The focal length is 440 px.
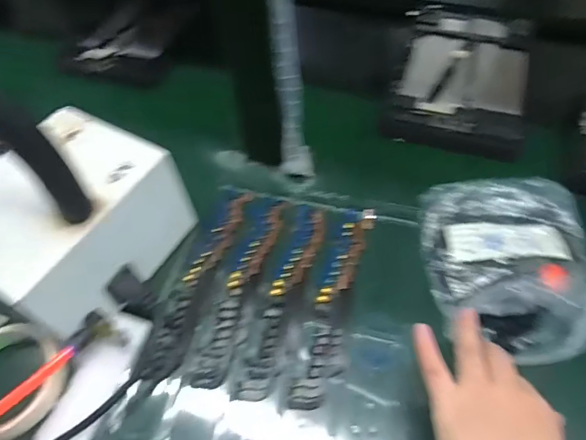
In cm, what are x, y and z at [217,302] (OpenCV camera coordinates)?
(-6.7, 7.3, 39.1)

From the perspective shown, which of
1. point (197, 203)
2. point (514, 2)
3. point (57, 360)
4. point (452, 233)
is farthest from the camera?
point (514, 2)

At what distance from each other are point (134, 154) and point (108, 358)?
16.8 centimetres

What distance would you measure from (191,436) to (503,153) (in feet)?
1.320

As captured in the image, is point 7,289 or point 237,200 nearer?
point 7,289

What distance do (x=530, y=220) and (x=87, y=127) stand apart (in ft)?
1.349

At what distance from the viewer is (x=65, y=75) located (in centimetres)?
58.1

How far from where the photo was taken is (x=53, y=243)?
0.321 metres

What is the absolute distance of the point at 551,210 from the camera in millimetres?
412

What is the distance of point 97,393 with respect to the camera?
351 mm

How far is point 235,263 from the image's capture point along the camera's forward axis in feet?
1.353

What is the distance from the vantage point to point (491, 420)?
25.8cm

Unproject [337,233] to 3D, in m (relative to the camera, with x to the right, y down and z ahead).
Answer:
(0.043, 0.013, 0.428)

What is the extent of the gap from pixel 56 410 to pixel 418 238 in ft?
1.104

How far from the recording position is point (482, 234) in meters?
0.401

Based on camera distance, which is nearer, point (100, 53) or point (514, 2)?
point (100, 53)

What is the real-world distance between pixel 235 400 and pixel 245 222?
0.169m

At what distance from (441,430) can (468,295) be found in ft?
0.458

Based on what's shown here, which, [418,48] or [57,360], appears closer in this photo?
[57,360]

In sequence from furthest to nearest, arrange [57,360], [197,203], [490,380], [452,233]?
[197,203] > [452,233] > [57,360] > [490,380]

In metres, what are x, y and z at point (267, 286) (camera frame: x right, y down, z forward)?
(-0.023, 0.061, 0.399)

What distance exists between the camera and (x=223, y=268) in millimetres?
410

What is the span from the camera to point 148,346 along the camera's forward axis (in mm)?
370
